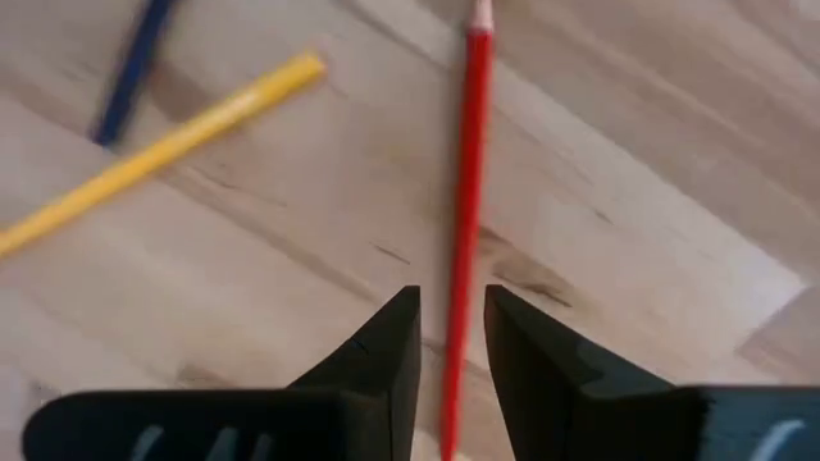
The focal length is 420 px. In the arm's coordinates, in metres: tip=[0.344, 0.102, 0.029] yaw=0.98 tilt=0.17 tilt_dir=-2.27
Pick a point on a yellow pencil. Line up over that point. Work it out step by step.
Yellow pencil: pixel (168, 142)
Where the gripper would land: (465, 251)
Error right in the image ≈ -0.101 m
Error up in the image ≈ 0.036 m
Image right, in the arm's axes = (cos(yaw), sin(yaw)) = (cos(0.98), sin(0.98)) = (0.557, 0.830)
Image up, in the arm's axes = (-sin(yaw), cos(yaw)) = (-0.830, 0.557)
Move = error right × image right + error up × image up = -0.101 × (0.557, 0.830) + 0.036 × (-0.830, 0.557) = (-0.086, -0.064) m
Target = tip + move = (0.344, 0.102) + (-0.086, -0.064) = (0.258, 0.038) m
Length of the move = √((-0.086)² + (-0.064)²) = 0.107 m
Lined up before moving (within 0.02 m)? 0.107 ≥ 0.02, so no
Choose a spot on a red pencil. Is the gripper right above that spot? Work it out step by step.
Red pencil: pixel (468, 181)
Where the gripper would land: (465, 251)
Error right in the image ≈ 0.000 m
Error up in the image ≈ 0.024 m
Image right, in the arm's axes = (cos(yaw), sin(yaw)) = (cos(0.98), sin(0.98)) = (0.557, 0.830)
Image up, in the arm's axes = (-sin(yaw), cos(yaw)) = (-0.830, 0.557)
Move = error right × image right + error up × image up = 0.000 × (0.557, 0.830) + 0.024 × (-0.830, 0.557) = (-0.020, 0.013) m
Target = tip + move = (0.344, 0.102) + (-0.020, 0.013) = (0.324, 0.115) m
Length of the move = √((-0.020)² + 0.013²) = 0.024 m
Lined up (within 0.02 m)? 0.024 ≥ 0.02, so no
